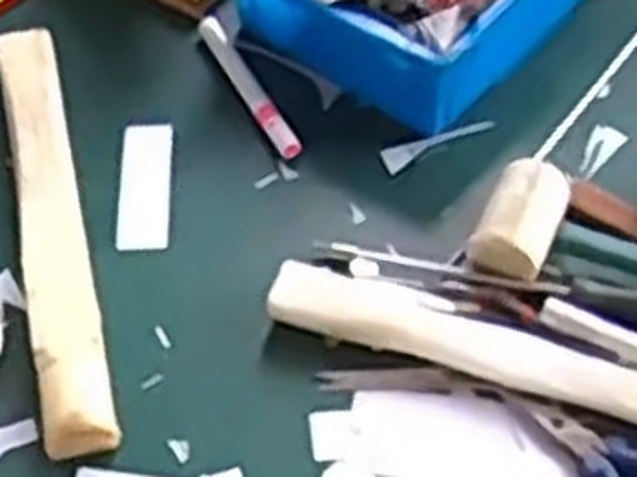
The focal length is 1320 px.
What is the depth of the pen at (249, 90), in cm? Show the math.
Opposite edges: (201, 19), (296, 160)
Real size across the line of sight ≈ 12.2 cm
Size in pixels = √((296 - 201)² + (160 - 19)²) = 170 px
Distance = focal length · real size / size in pixels = 1320 · 12.2 / 170 = 94.7 cm
